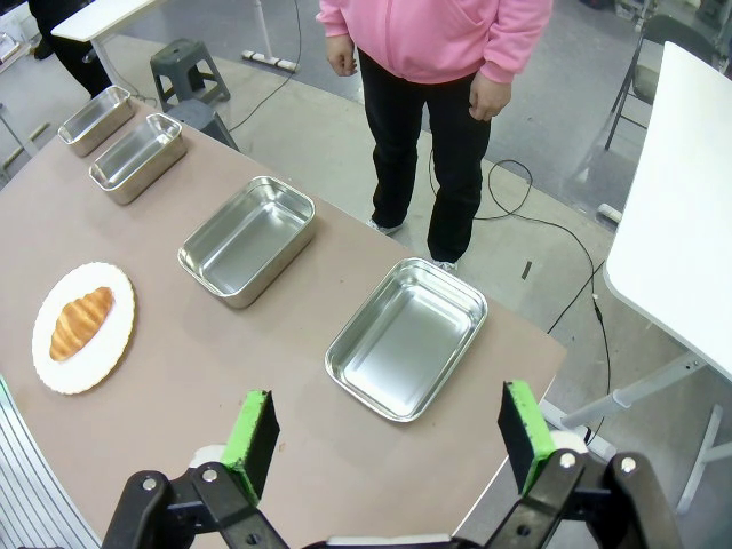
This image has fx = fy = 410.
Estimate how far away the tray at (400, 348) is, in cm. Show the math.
Real size ~ 13.0 cm
Edge pixels: (362, 305), (452, 370)
Apparent size = sqrt((452 - 362)**2 + (370 - 305)**2) = 111 px
Distance from the camera = focal length * real size / apparent size = 410 * 13.0 / 111 = 48.0 cm
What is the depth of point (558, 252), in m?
1.611
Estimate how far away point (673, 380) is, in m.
0.664
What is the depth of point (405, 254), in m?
0.575
